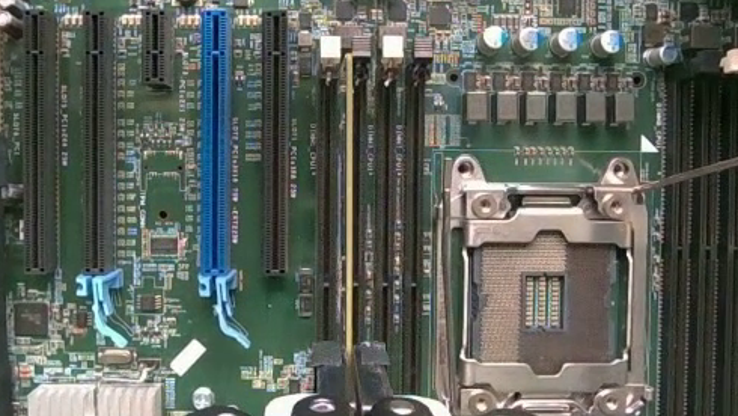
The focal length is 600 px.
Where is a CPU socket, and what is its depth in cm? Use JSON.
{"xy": [555, 253], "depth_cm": 21.4}
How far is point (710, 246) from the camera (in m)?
0.214
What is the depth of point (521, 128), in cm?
21.6
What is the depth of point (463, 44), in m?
0.215
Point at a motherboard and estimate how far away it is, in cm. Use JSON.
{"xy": [297, 122], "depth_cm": 21.5}
